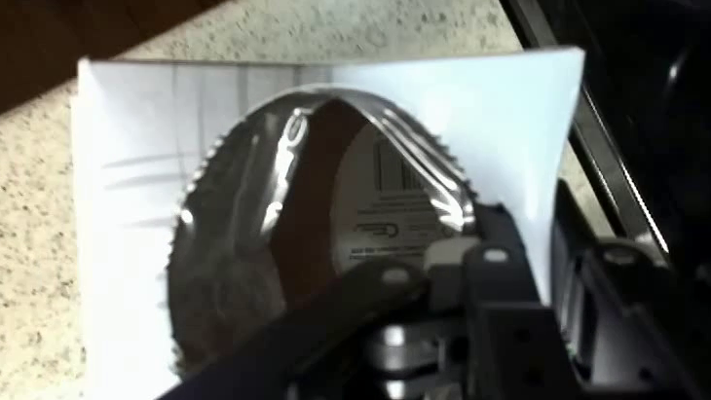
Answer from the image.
In terms of depth, which comes first from the camera: the point at column 112, row 6 or the whitish box near column 128, row 200? Answer in a sentence. From the camera's viewpoint, the closer of the point at column 112, row 6 and the whitish box near column 128, row 200 is the whitish box near column 128, row 200.
At what distance from the camera does the point at column 125, row 372 appear? Answer in a sentence. From where the picture was taken, the point at column 125, row 372 is about 17.8 cm away.
Estimate the real-world distance between the point at column 2, row 272 and the point at column 22, row 373. Answer in a sentence. The vector from the point at column 2, row 272 to the point at column 22, row 373 has a length of 6.4 cm.
